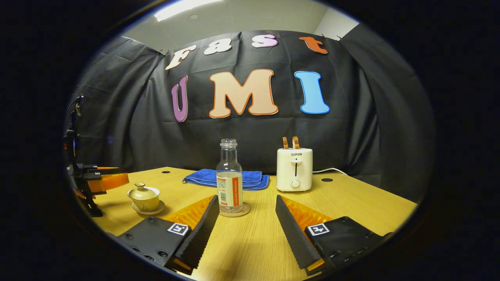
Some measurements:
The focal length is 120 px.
* **the bottle at (229, 178) measured width (cm):** 5
* **the blue towel at (256, 182) distance from viewpoint (cm):** 46
* **farther from camera (the bottle at (229, 178) vs the round wooden coaster at (247, 207)):** round wooden coaster
